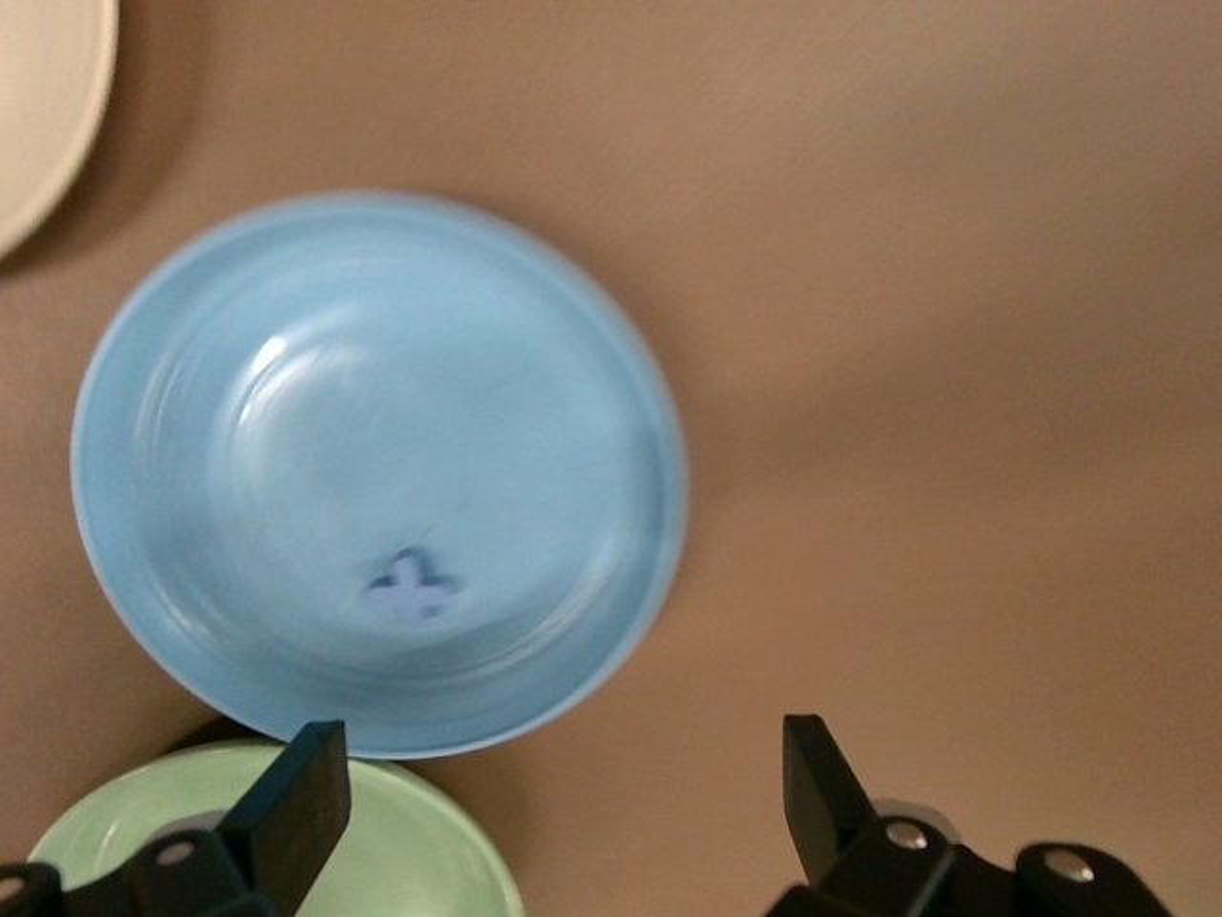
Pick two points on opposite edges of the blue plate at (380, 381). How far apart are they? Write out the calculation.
Physical size ≈ 19.9 cm
Edge pixels: (77, 406), (681, 543)
Apparent size = √((681 − 77)² + (543 − 406)²) = 619 px
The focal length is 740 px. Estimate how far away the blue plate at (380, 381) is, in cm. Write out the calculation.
Depth = focal length × physical size ÷ apparent size = 740 × 19.9 ÷ 619 = 23.8 cm
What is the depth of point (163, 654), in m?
0.25
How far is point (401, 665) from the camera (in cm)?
28.1
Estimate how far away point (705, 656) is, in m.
0.30
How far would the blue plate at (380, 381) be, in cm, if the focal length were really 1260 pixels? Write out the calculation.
Depth = focal length × physical size ÷ apparent size = 1260 × 19.9 ÷ 619 = 40.5 cm
